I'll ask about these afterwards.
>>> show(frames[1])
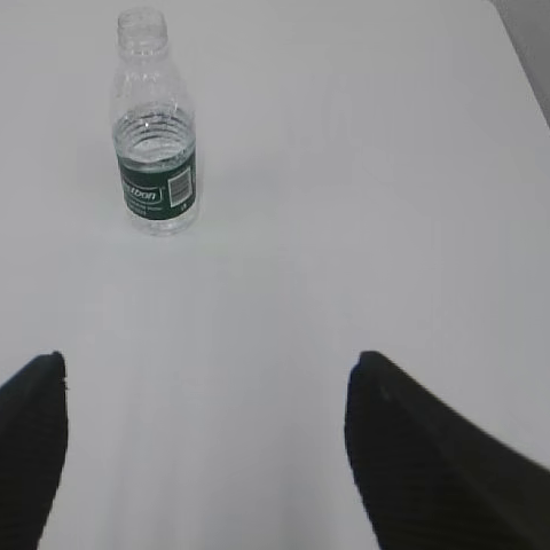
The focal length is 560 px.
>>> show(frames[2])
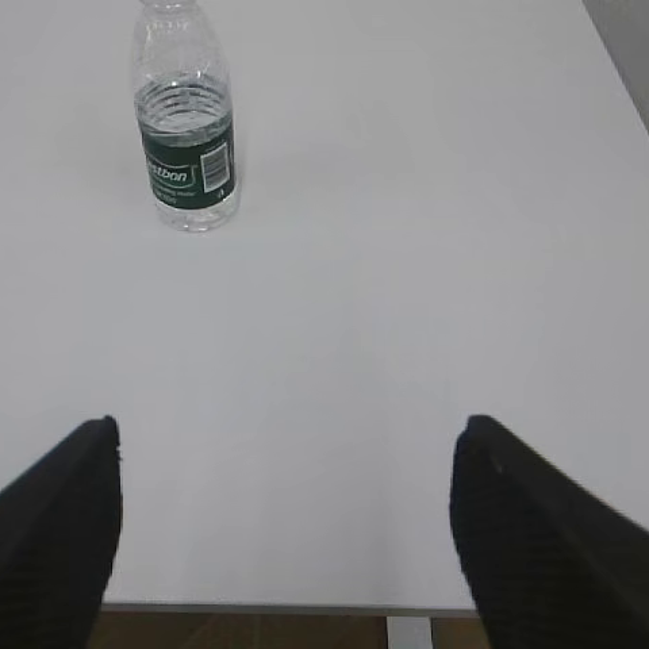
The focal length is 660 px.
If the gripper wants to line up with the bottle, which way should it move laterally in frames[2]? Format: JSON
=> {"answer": "left"}
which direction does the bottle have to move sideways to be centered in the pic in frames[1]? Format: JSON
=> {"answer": "right"}
